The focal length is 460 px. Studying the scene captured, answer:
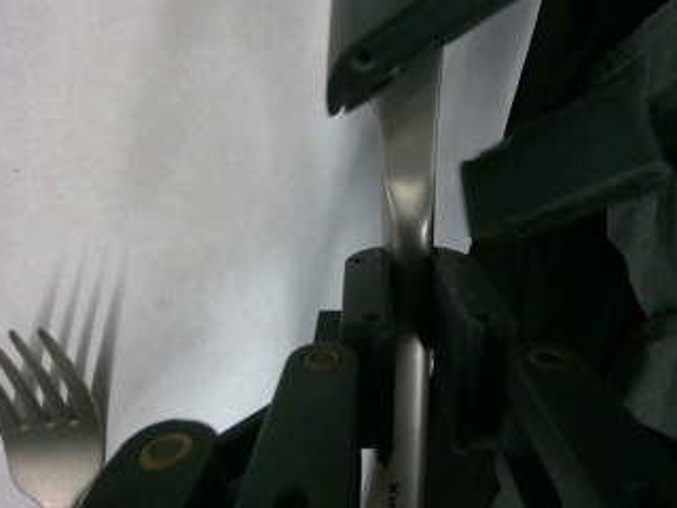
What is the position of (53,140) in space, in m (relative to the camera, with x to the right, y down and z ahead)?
(-0.073, -0.029, 0.123)

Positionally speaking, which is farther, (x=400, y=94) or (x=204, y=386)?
(x=204, y=386)

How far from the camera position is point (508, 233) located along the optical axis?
10.9 centimetres

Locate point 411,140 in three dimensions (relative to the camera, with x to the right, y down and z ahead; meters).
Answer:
(0.014, -0.021, 0.084)

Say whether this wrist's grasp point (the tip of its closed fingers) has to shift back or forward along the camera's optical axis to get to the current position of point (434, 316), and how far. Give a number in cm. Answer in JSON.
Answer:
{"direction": "back", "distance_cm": 2.4}

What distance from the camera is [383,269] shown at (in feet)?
0.286

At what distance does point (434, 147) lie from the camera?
0.084 m

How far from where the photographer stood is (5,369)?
0.128m

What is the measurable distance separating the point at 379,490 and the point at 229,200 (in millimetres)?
85

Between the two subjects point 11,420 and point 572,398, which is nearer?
point 572,398

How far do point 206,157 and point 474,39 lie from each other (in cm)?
8.9

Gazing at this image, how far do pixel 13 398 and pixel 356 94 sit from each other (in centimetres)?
12.2

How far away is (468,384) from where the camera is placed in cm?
6.9

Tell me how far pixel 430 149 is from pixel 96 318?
10.3 centimetres

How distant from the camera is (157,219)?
0.427ft

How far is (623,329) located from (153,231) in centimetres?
21.8

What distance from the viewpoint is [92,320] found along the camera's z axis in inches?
5.15

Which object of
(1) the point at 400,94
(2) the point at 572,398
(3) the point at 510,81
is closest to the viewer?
(2) the point at 572,398

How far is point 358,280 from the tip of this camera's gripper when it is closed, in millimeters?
31

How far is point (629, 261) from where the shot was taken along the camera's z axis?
21.0 cm

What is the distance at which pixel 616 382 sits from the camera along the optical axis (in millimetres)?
218

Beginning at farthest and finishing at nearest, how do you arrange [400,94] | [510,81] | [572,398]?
[510,81] → [400,94] → [572,398]

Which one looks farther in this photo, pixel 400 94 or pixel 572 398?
pixel 400 94

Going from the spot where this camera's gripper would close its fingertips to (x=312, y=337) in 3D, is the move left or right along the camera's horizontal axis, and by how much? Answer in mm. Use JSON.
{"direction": "left", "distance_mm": 25}

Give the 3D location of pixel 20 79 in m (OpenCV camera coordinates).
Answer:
(-0.079, -0.043, 0.119)

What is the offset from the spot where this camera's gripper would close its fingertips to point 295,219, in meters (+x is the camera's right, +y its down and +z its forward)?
(-0.030, -0.018, 0.025)

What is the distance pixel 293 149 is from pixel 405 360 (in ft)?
0.234
